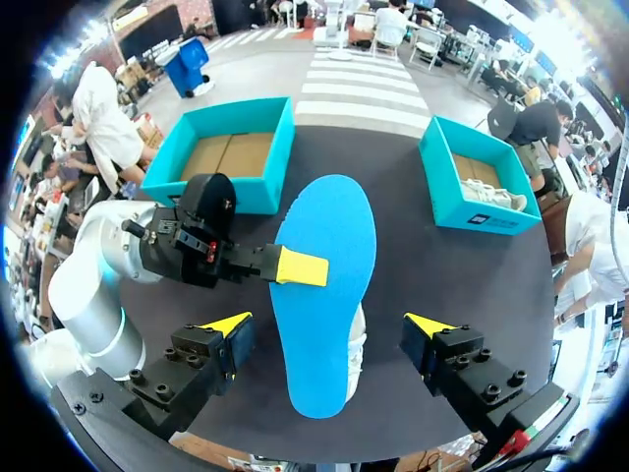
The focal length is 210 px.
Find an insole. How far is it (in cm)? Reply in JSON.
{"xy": [328, 225], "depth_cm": 18.1}
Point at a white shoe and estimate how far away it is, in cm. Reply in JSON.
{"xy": [475, 191], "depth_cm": 45.2}
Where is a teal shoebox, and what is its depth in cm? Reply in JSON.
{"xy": [241, 140], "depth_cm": 56.2}
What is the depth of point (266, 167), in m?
0.369
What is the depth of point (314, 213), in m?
0.186
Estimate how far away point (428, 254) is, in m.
0.473
